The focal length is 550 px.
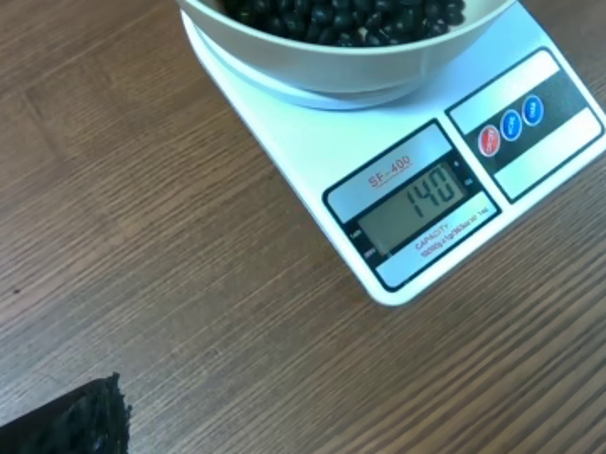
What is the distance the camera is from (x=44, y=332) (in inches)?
10.28

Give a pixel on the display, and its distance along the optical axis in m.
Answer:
(418, 192), 0.247 m

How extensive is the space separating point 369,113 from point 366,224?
0.172 ft

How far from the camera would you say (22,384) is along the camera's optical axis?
256 millimetres

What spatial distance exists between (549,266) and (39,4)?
0.291 metres

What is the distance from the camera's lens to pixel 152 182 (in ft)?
0.904

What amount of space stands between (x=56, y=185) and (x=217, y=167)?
0.074 meters

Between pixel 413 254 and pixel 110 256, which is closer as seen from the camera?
pixel 413 254

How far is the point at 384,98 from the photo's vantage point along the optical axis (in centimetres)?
24.1

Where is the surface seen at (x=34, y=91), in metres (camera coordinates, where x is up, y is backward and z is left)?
(0.066, -0.289, 0.128)

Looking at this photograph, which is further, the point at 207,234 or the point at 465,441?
the point at 207,234

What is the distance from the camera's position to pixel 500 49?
25.9 centimetres

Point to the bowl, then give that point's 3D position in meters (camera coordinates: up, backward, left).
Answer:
(342,59), at (0.054, -0.176, -0.013)

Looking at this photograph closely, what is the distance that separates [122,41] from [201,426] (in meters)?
0.193

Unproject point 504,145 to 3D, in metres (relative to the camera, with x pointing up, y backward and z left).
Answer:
(0.039, -0.252, -0.097)

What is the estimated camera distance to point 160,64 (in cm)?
29.0

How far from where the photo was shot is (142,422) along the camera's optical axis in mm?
250

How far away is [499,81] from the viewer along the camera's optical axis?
10.08 inches
